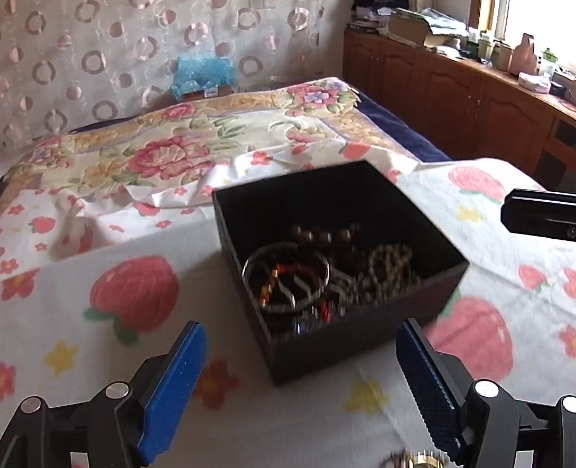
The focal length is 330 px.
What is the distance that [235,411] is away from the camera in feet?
0.545

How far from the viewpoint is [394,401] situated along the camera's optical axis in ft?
0.549

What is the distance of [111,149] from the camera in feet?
3.336

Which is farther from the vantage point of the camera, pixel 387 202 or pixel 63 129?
pixel 63 129

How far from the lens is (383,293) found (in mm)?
204

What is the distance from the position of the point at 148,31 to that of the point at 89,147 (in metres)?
0.956

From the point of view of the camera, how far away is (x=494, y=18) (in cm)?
133.2

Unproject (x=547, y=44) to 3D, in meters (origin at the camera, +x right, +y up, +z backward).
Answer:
(1.312, 0.992, -1.043)

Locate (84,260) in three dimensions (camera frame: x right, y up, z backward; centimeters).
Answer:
(-18.5, -2.3, -25.3)

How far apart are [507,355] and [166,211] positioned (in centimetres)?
71.6

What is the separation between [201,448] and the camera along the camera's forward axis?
148 millimetres

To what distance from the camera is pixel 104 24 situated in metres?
1.321

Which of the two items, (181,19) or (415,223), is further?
(181,19)

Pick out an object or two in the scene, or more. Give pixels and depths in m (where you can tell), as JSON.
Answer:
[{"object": "black jewelry box", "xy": [335, 262], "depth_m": 0.226}, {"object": "gold ring", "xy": [427, 467]}, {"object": "strawberry-print bed cover", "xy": [541, 315], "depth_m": 0.203}]

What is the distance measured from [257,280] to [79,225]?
59.2 cm

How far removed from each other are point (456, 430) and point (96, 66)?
2.071m

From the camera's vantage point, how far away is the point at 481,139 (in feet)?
4.127

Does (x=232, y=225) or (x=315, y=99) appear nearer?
(x=232, y=225)
